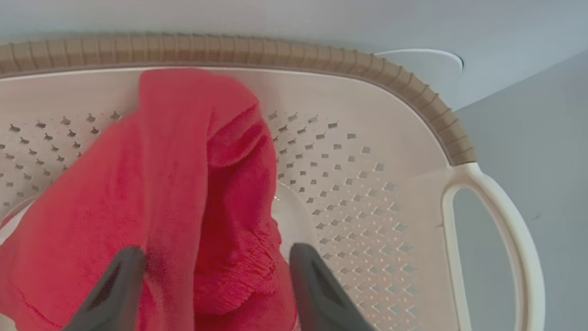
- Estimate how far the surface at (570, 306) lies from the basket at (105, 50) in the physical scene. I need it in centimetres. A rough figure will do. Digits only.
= 51
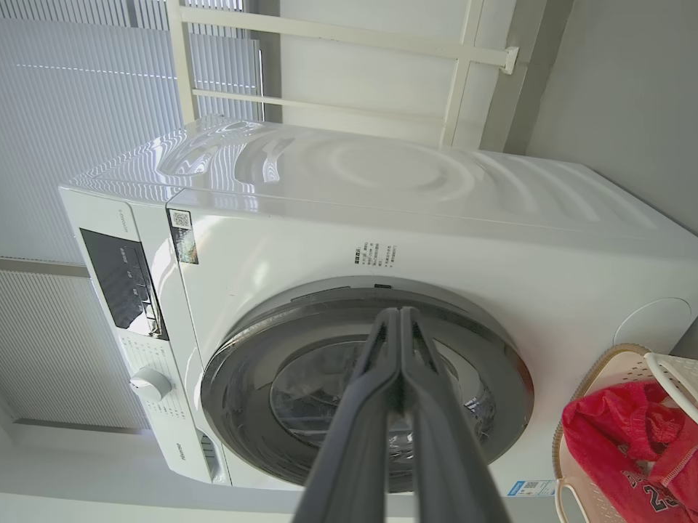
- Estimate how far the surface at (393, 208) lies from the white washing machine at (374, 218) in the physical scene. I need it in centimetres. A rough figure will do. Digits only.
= 3
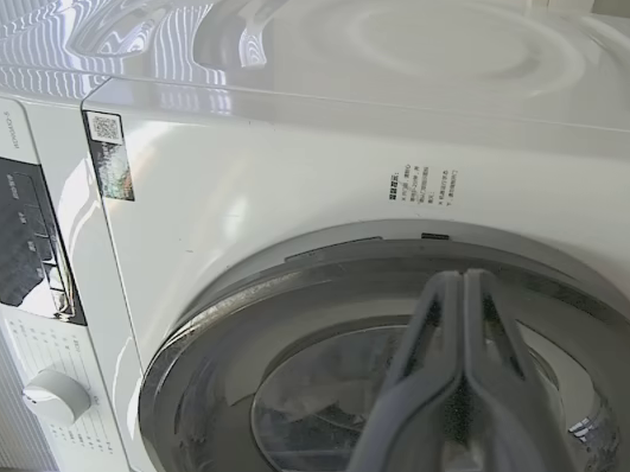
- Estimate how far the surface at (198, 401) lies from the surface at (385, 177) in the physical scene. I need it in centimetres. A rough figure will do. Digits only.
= 25
